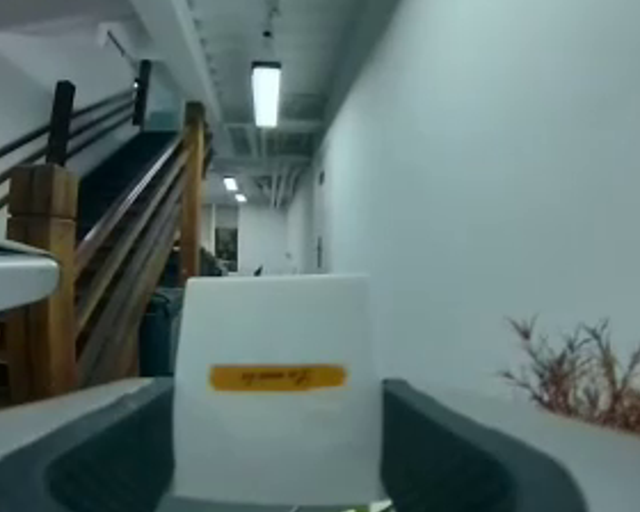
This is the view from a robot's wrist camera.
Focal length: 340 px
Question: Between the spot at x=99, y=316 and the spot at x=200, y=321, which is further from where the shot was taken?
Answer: The spot at x=99, y=316

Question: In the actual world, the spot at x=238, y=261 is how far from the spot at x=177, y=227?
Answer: Roughly 221 cm

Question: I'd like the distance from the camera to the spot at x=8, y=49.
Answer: Roughly 178 cm

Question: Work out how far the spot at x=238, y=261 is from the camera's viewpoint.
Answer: Roughly 488 cm

